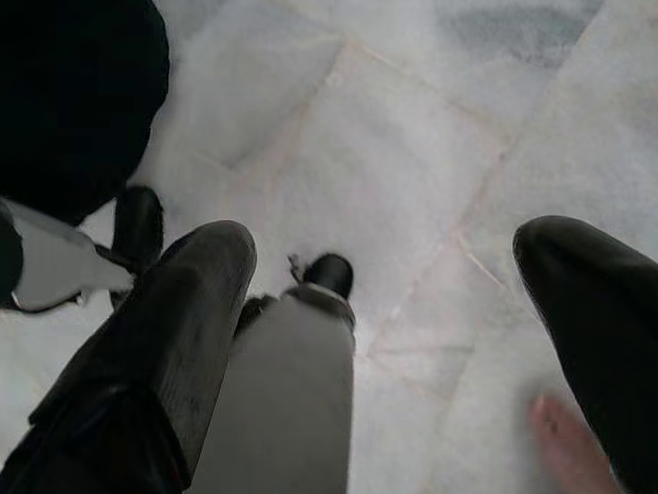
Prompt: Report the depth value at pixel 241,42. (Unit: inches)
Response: 23.9 in.

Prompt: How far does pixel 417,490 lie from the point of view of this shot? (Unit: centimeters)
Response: 63.7 cm.

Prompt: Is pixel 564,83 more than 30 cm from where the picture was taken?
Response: Yep.

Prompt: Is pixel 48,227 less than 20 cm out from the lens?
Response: Nope.

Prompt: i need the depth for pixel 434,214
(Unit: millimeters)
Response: 614 mm.

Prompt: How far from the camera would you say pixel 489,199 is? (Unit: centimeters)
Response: 61.1 cm.

